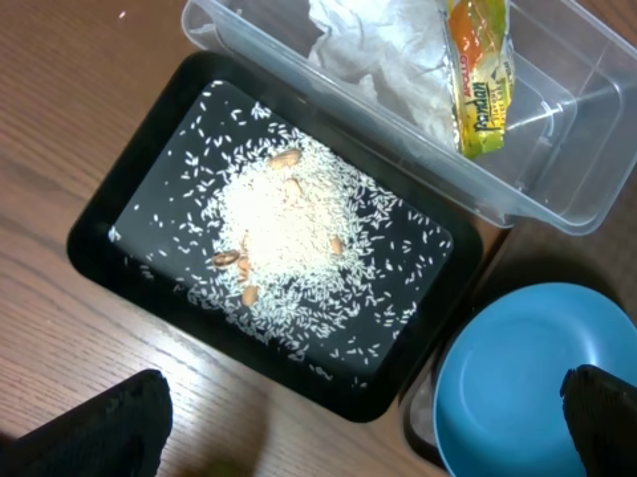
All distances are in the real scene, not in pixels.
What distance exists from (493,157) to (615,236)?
152mm

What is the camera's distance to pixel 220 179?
35.7 centimetres

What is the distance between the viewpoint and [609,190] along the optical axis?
28.2 centimetres

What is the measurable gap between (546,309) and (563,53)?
0.221 metres

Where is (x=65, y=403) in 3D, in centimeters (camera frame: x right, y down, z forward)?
(-20.1, 13.3, 36.6)

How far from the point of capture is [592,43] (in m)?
0.282

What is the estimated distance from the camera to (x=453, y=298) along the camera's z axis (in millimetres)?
373

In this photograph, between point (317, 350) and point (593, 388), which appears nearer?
point (593, 388)

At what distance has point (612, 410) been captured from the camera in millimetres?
73

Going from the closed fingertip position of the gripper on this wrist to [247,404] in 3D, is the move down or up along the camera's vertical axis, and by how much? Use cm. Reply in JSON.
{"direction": "down", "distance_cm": 10.9}

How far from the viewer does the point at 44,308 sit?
1.178 feet

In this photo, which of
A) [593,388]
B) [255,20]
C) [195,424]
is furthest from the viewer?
[195,424]

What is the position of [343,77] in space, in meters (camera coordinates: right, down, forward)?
(0.020, -0.128, 0.341)

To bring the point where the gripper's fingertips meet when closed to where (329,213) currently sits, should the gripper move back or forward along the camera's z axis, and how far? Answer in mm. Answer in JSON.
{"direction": "forward", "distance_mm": 270}

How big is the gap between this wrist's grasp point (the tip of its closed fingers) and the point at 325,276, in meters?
0.273

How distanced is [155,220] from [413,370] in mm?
248

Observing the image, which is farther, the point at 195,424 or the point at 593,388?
the point at 195,424

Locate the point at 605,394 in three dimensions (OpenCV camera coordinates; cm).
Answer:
(5.4, 3.0, 7.6)

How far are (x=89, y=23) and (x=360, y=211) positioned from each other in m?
0.253

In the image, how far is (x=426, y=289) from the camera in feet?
1.235

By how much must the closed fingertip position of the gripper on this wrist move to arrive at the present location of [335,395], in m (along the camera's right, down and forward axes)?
(0.006, 0.103, 0.279)

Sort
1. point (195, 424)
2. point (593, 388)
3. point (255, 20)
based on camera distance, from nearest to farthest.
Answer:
point (593, 388) < point (255, 20) < point (195, 424)

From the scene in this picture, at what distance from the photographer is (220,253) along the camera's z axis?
1.185ft

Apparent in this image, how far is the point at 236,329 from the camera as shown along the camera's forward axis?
36.8 cm

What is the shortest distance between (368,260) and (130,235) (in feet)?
0.630

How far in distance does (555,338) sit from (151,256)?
36.7cm
